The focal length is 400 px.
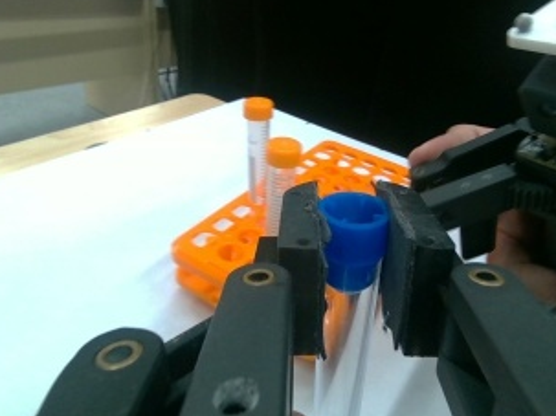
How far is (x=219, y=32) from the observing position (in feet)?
4.605

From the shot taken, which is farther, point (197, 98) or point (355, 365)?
point (197, 98)

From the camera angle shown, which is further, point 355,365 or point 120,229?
point 120,229

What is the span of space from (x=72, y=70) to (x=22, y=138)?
0.465m

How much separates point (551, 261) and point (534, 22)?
0.120 meters

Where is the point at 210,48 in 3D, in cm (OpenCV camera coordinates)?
(-23.7, -56.4, 142.7)

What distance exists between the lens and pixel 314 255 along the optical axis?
3.16 inches

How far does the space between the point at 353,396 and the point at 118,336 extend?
0.072 metres

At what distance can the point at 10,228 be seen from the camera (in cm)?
34.3

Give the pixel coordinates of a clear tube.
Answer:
[353,231]

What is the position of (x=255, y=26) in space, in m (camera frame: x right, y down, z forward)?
(-0.073, -0.617, 1.361)

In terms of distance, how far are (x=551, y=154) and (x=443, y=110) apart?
920mm

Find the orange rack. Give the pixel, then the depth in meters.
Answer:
(221, 242), 0.281 meters

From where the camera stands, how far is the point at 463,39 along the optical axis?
904 millimetres

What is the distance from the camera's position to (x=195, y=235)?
0.928ft

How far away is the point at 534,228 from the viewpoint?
0.198 m

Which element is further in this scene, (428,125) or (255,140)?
(428,125)

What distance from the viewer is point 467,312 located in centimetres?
6.4

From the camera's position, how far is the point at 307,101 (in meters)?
1.309
